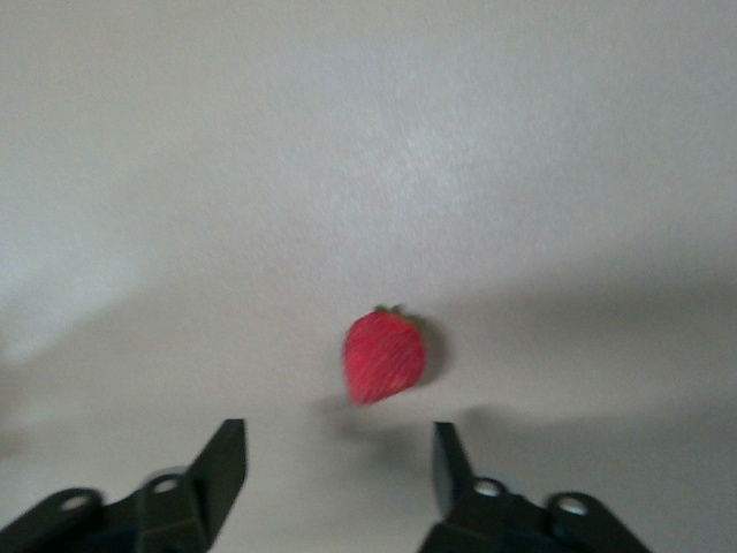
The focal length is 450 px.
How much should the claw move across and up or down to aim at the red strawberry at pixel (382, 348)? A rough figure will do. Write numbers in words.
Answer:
Right: two centimetres, up: three centimetres
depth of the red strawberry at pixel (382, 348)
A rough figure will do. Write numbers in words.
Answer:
Seventeen centimetres
